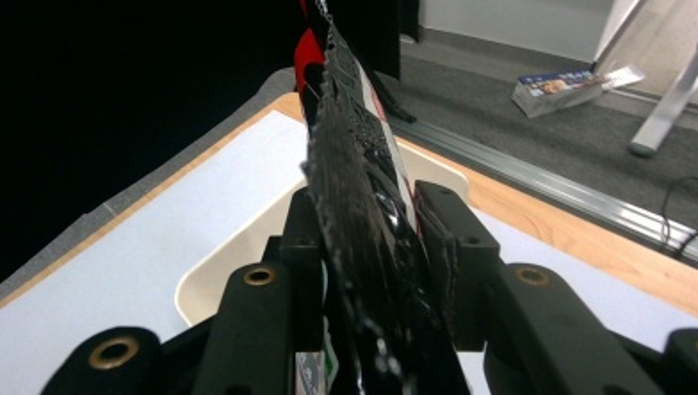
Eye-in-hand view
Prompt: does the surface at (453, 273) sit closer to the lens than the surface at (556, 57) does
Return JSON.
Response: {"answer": true}

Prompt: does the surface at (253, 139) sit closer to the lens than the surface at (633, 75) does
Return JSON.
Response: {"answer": true}

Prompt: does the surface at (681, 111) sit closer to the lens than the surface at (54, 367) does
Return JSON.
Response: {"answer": false}

